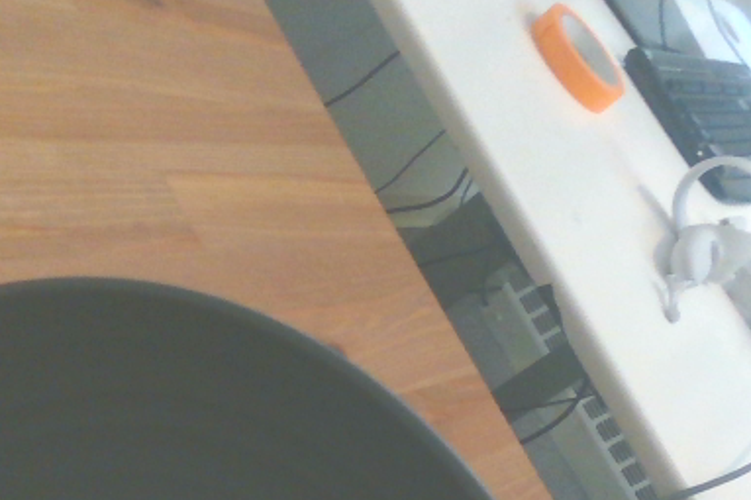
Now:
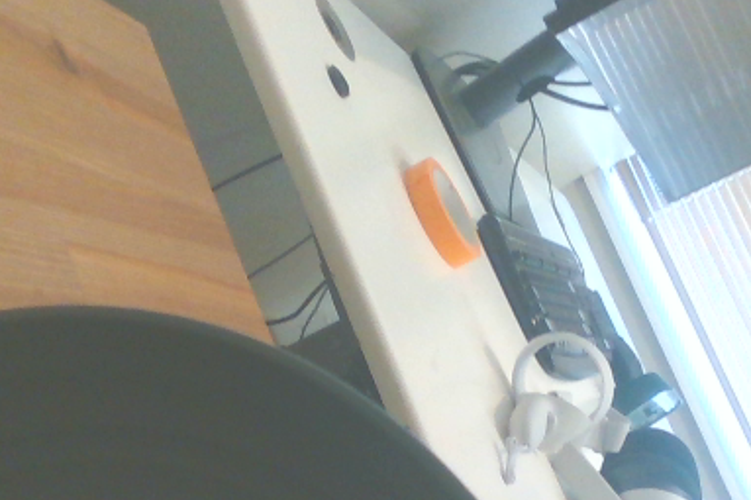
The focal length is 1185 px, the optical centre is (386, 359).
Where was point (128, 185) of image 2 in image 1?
[223, 103]
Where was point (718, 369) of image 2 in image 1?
out of view
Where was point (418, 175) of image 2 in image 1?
[545, 25]
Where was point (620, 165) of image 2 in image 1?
out of view
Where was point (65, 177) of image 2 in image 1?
[157, 109]
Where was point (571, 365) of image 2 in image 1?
[743, 188]
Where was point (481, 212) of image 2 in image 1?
[628, 47]
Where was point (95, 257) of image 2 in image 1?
[195, 180]
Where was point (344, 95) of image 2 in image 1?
out of view
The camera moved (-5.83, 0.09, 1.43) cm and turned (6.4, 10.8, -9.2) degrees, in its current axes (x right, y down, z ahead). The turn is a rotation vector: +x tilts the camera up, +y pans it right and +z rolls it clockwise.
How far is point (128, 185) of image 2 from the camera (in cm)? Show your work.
Same point in image 1: (223, 103)
Lens distortion: small
With the camera's turn undone = (223, 103) rotated by (-6.4, -10.8, 9.2) degrees = (27, 190)
Shift in x = 27 - 128 = -101 px
Pixels from centre = 27 - 386 = -359 px
Depth = (focal length · move right - pixels from centre · move ahead) / shift = (1185 · (-5.83) - (-359) · 1.43) / (-101) = (-6908.55 - (-513.37)) / (-101) = -6395.18 / (-101) = 63.3 cm
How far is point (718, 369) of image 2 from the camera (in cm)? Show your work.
Same point in image 1: out of view, so can't triangulate
Estimated depth ≈ 247.3 cm
